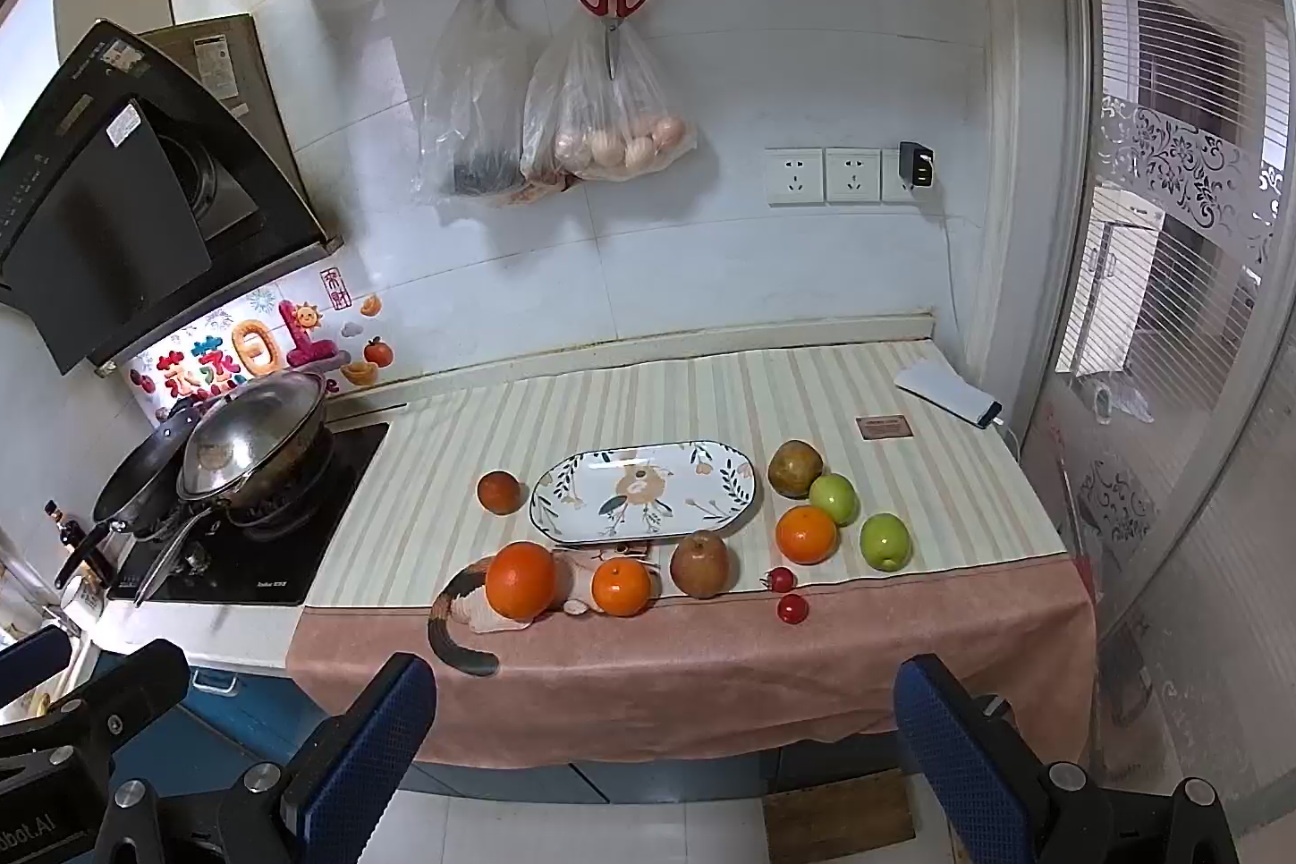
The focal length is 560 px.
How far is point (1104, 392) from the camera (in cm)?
57.5
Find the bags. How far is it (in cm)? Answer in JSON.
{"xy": [605, 115], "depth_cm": 56.8}
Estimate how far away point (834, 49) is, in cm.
54.0
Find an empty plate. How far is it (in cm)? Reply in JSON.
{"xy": [641, 488], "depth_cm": 69.3}
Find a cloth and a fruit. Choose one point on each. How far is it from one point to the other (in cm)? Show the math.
Cloth: at (668, 680), depth ≈ 53.3 cm
Fruit: at (522, 578), depth ≈ 55.6 cm
Gap in the image plane ≈ 18.0 cm
Depth gap = 55.6 − 53.3 = 2.3 cm
Straight-line distance = √(gap in the image plane² + depth gap²) = √(18.0² + 2.3²) = 18.1 cm
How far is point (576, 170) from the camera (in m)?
0.62
